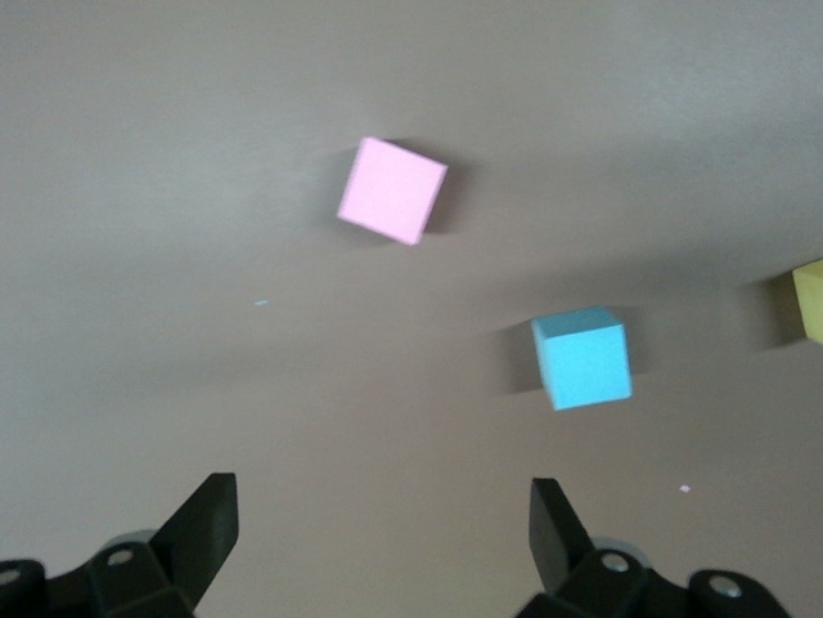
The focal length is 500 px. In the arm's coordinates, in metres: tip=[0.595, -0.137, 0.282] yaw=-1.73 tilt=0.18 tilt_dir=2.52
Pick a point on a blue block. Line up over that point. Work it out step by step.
Blue block: at (581, 344)
Going straight down, the gripper lands at: (428, 305)
Gap right in the picture ≈ 0.119 m
Gap up in the picture ≈ -0.017 m
Picture right, in the arm's axes = (cos(yaw), sin(yaw)) = (cos(-1.73), sin(-1.73)) = (-0.159, -0.987)
Picture up, in the arm's axes = (-sin(yaw), cos(yaw)) = (0.987, -0.159)
Move = gap right × picture right + gap up × picture up = 0.119 × (-0.159, -0.987) + (-0.017) × (0.987, -0.159) = (-0.036, -0.115) m
Target = tip + move = (0.595, -0.137) + (-0.036, -0.115) = (0.559, -0.252) m
Distance to move = √((-0.036)² + (-0.115)²) = 0.121 m
Lined up to begin with (within 0.02 m)? 0.121 ≥ 0.02, so no
